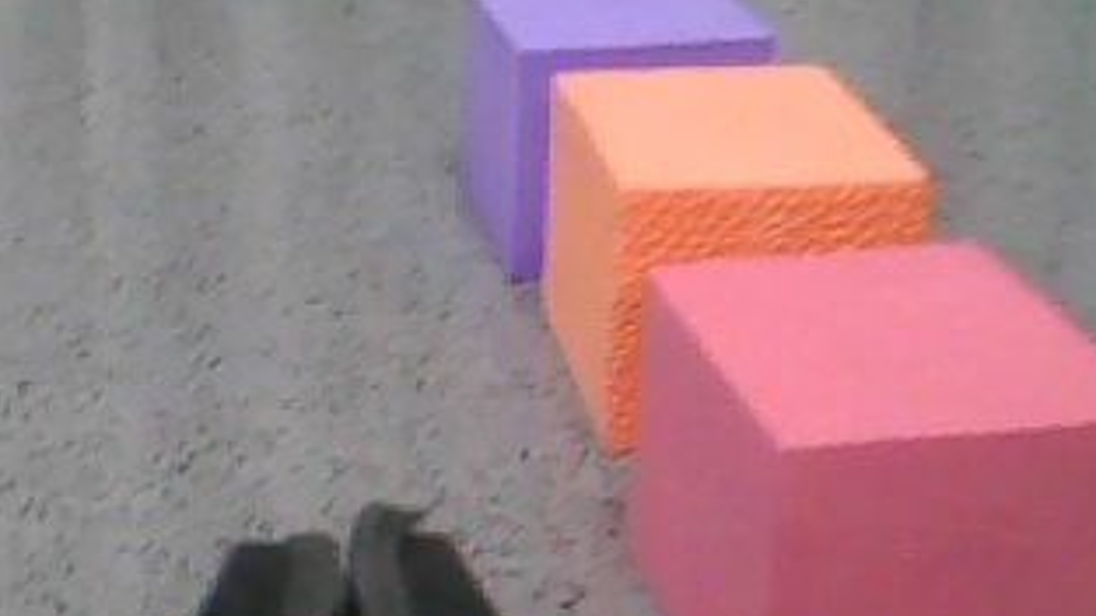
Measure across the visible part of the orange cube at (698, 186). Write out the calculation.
Actual size ≈ 7.8 cm
Edge pixels: (543, 298), (842, 84)
Size in pixels = √((842 − 543)² + (298 − 84)²) = 368 px
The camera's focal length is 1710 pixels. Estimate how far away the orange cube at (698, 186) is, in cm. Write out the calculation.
Depth = focal length × actual size ÷ size in pixels = 1710 × 7.8 ÷ 368 = 36.2 cm
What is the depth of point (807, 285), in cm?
28.3
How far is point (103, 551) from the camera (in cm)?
31.7
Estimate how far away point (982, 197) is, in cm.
45.5
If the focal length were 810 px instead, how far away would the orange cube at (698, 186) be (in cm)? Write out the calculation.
Depth = focal length × actual size ÷ size in pixels = 810 × 7.8 ÷ 368 = 17.2 cm
